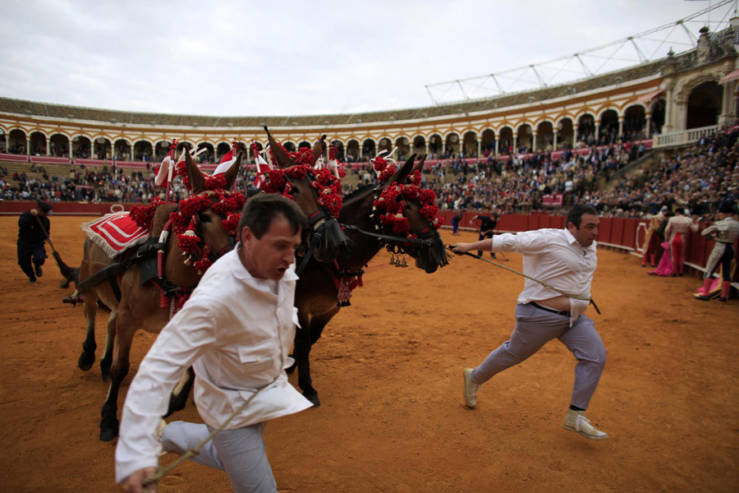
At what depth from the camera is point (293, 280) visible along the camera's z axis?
2197 mm

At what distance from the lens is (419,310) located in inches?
344

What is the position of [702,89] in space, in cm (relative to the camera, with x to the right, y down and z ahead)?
(2357, -1113, 2967)

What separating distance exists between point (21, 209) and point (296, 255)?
3362 centimetres

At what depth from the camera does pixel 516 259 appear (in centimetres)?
1595

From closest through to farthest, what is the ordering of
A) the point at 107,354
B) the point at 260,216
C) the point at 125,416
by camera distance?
the point at 125,416 < the point at 260,216 < the point at 107,354

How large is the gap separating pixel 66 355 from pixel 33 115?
194ft

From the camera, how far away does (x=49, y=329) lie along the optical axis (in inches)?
266

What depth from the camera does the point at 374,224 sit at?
471 cm

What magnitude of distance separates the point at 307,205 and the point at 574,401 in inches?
124

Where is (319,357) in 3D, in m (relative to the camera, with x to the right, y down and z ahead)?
(-0.72, 1.57, 5.95)

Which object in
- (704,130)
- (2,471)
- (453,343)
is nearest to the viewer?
(2,471)

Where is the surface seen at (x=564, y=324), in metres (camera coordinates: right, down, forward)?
(1.79, 0.71, 3.85)

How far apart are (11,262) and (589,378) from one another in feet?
48.6

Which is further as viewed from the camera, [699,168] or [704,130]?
[704,130]

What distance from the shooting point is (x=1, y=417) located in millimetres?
4008

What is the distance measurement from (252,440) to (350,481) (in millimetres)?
1557

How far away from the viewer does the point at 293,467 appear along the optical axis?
343 centimetres

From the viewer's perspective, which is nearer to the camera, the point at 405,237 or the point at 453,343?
the point at 405,237

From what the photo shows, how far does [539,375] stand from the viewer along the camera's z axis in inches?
211

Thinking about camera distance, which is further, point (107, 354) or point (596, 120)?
point (596, 120)

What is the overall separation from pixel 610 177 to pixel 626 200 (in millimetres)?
6434

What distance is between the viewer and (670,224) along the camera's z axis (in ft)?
40.0
